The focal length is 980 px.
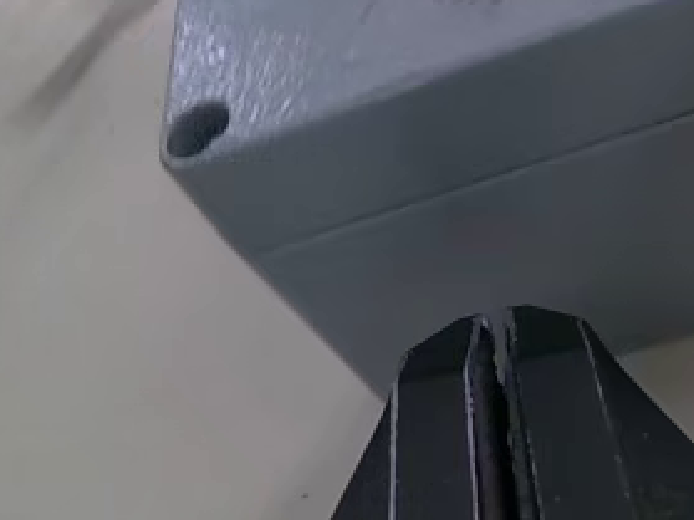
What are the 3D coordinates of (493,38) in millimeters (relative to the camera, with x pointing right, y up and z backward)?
(13, 20, -87)

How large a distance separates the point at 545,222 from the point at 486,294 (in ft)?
0.038

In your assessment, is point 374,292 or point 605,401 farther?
point 374,292

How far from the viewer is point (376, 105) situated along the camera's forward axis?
8.9 centimetres

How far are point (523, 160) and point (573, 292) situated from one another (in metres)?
0.020

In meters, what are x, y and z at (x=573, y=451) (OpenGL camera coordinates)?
(0.016, -0.014, -0.069)

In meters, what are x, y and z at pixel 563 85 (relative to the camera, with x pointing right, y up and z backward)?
(0.020, 0.016, -0.088)

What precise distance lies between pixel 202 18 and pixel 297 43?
0.016 meters

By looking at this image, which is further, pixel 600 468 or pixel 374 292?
pixel 374 292

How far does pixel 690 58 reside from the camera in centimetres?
8.4

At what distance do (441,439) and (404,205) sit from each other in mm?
31

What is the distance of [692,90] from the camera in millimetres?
87

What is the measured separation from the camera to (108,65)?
225 millimetres

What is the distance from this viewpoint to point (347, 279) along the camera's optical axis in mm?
109

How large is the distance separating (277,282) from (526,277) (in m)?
0.027

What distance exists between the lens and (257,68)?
97 millimetres

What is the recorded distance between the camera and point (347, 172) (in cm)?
9.7

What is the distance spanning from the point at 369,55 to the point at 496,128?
14mm

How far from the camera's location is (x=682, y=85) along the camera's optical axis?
0.086 m

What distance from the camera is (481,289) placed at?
10.7 cm
